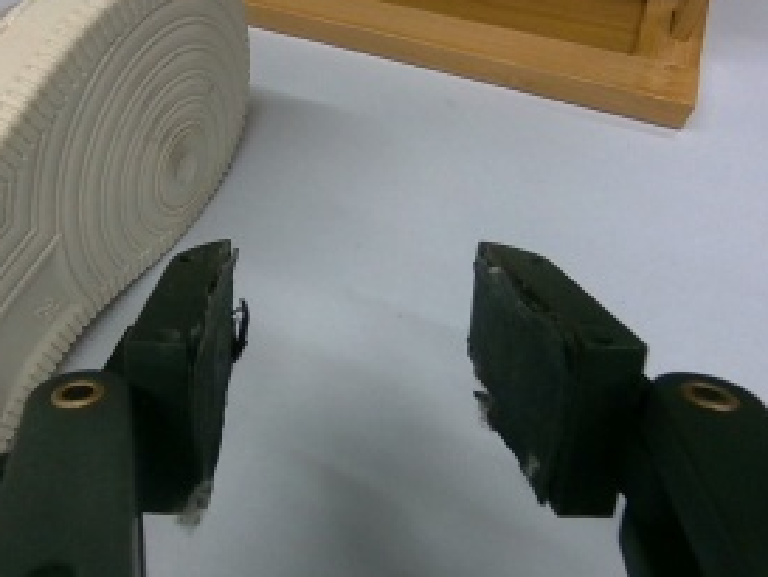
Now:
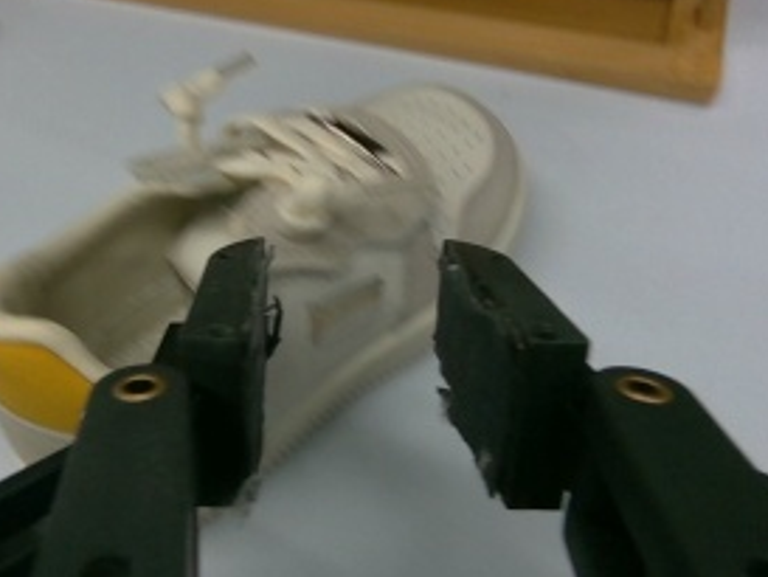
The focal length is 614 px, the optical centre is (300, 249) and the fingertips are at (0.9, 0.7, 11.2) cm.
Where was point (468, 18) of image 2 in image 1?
[414, 11]
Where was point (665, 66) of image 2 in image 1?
[634, 78]
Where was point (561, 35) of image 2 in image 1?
[518, 37]
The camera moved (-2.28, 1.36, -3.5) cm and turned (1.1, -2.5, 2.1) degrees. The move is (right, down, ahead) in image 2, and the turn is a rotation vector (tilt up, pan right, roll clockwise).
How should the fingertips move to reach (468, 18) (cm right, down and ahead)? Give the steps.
Match in image 1: (414, 11)
Lens distortion: small
Without the rotation = (414, 11) rotated by (-1.1, 2.5, -2.1) degrees = (432, 18)
Parallax in x = 432 − 468 = -36 px
Pixels from centre = 432 − 300 = 132 px
Depth = (focal length × move right − pixels from centre × move ahead) ÷ parallax = (614 × (-2.28) − 132 × (-3.5)) ÷ (-36) = (-1399.92 − (-462)) ÷ (-36) = -937.92 ÷ (-36) = 26.1 cm
Right of the camera = (x − centre x) × depth ÷ focal length = (468 − 300) × 26.1 ÷ 614 = 7.1 cm
Down from the camera = (y − centre y) × depth ÷ focal length = (18 − 249) × 26.1 ÷ 614 = -9.8 cm
Offset = (right, down, depth) − fingertips = (7.1, -9.8, 26.1) − (0.9, 0.7, 11.2) = (6.2, -10.5, 14.9) cm
Between the fingers? no
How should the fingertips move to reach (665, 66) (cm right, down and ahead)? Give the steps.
Match in image 1: (634, 78)
Lens distortion: small
Without the rotation = (634, 78) rotated by (-1.1, 2.5, -2.1) degrees = (661, 74)
Parallax in y = 74 − 66 = 8 px, too small to triangulate
Depth ≈ 22.4 cm
Right of the camera ≈ 13.5 cm
Down from the camera ≈ -6.8 cm
Offset = (right, down, depth) − fingertips = (13.5, -6.8, 22.4) − (0.9, 0.7, 11.2) = (12.6, -7.5, 11.2) cm
Between the fingers? no
